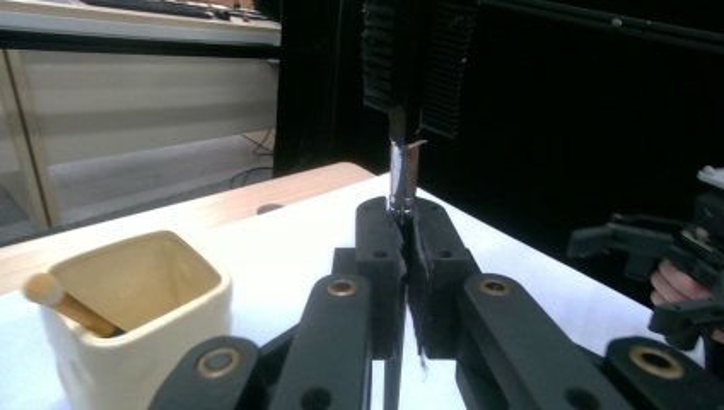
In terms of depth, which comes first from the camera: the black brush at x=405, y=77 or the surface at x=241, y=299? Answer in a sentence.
I'd say the black brush at x=405, y=77.
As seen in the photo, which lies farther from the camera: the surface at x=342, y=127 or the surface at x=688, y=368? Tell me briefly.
The surface at x=342, y=127.
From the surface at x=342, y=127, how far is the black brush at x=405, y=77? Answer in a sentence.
I'd say 59.0 inches.
